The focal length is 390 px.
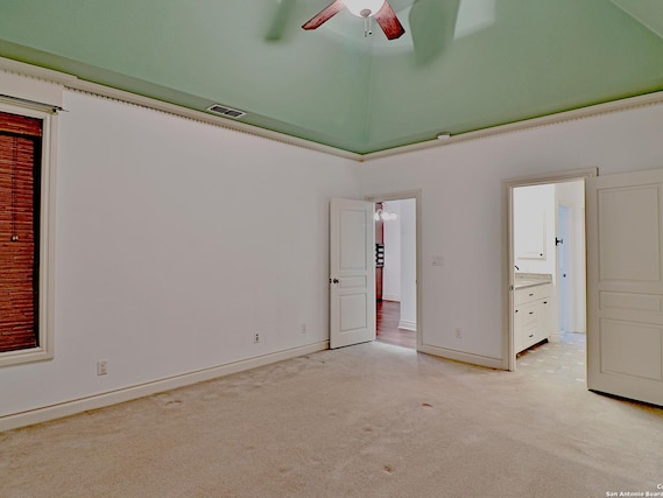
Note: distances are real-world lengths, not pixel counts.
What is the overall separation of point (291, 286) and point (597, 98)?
3.65 metres

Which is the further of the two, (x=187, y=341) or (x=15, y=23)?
(x=187, y=341)

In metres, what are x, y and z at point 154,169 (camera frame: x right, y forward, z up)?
(-1.65, 3.66, 0.74)

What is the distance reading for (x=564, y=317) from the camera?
6249 millimetres

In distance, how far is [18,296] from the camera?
299cm

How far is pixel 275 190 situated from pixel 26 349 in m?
2.78

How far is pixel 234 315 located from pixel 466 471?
273 cm

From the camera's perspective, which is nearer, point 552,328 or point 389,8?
point 389,8

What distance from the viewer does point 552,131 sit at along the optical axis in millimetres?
3994

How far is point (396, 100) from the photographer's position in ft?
14.7

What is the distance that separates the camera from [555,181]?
13.1 ft

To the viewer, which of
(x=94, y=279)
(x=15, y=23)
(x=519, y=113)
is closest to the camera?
(x=15, y=23)

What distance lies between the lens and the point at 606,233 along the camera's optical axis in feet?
11.6

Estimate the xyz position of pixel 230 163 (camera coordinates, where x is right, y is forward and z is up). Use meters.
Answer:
(-1.10, 4.24, 0.92)

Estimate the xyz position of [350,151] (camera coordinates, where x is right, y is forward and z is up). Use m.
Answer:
(0.26, 5.48, 1.37)

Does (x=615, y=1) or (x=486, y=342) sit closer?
(x=615, y=1)

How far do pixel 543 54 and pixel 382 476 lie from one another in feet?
11.8

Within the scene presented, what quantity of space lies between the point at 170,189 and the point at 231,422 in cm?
219

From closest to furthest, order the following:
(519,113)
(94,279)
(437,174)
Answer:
(94,279)
(519,113)
(437,174)

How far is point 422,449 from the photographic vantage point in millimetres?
2605

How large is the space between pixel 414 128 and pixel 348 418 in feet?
10.5

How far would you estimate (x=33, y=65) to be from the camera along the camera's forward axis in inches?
116

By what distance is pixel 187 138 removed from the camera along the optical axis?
3903 mm
